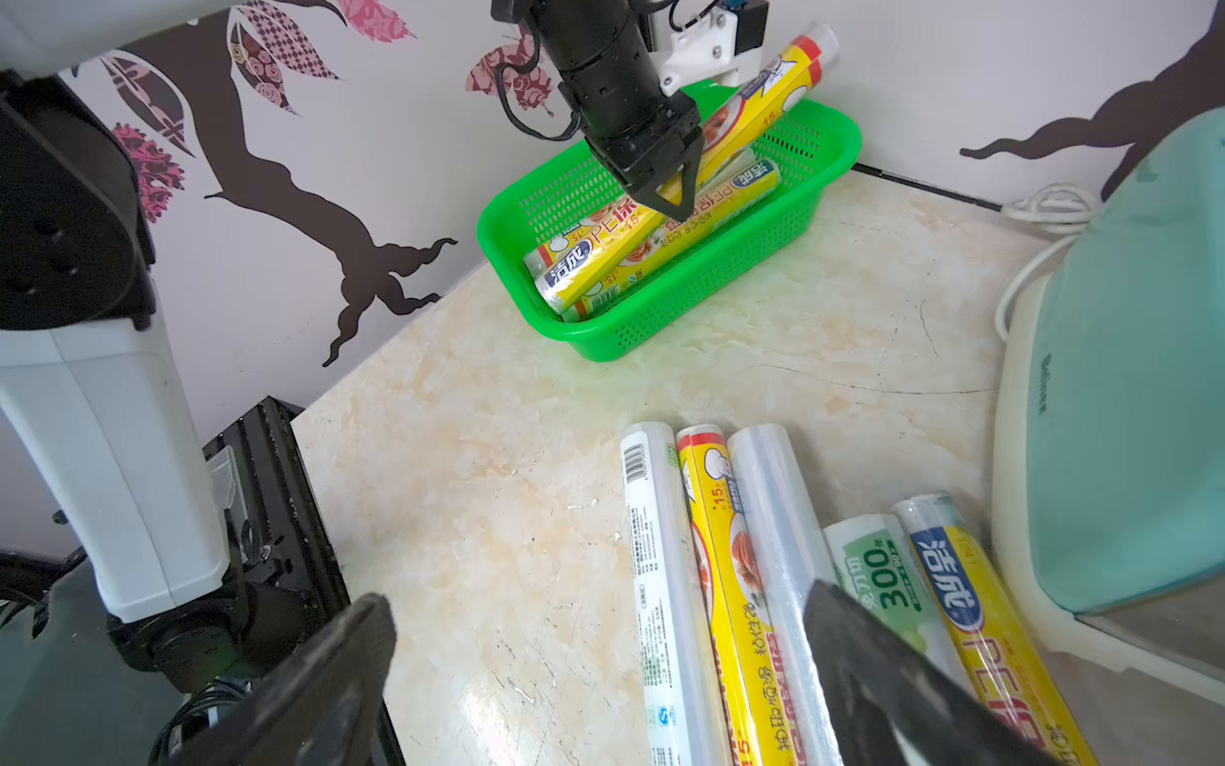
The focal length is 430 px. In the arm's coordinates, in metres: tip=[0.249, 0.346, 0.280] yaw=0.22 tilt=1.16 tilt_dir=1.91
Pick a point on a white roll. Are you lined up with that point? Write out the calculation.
White roll: pixel (686, 727)
Going straight down, the gripper lands at: (691, 695)
Error right in the picture ≈ -0.004 m
Error up in the picture ≈ -0.013 m
Picture right, in the arm's axes = (cos(yaw), sin(yaw)) = (cos(0.22), sin(0.22)) = (0.976, 0.218)
Picture up, in the arm's axes = (-sin(yaw), cos(yaw)) = (-0.218, 0.976)
Move = error right * picture right + error up * picture up = -0.004 * (0.976, 0.218) + (-0.013) * (-0.218, 0.976) = (-0.001, -0.014) m
Goal = tip + move = (0.249, 0.346) + (-0.001, -0.014) = (0.248, 0.332) m
Distance to move = sqrt((-0.001)^2 + (-0.014)^2) = 0.014 m
Lined up (within 0.02 m)? 0.014 < 0.02, so yes
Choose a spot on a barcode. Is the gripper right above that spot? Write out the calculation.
Barcode: pixel (635, 456)
Going straight down, the gripper lands at: (691, 695)
Error right in the picture ≈ -0.025 m
Error up in the picture ≈ 0.148 m
Picture right, in the arm's axes = (cos(yaw), sin(yaw)) = (cos(0.22), sin(0.22)) = (0.976, 0.218)
Picture up, in the arm's axes = (-sin(yaw), cos(yaw)) = (-0.218, 0.976)
Move = error right * picture right + error up * picture up = -0.025 * (0.976, 0.218) + 0.148 * (-0.218, 0.976) = (-0.057, 0.139) m
Goal = tip + move = (0.249, 0.346) + (-0.057, 0.139) = (0.192, 0.485) m
Distance to move = sqrt((-0.057)^2 + 0.139^2) = 0.150 m
Lined up (within 0.02 m)? 0.150 >= 0.02, so no
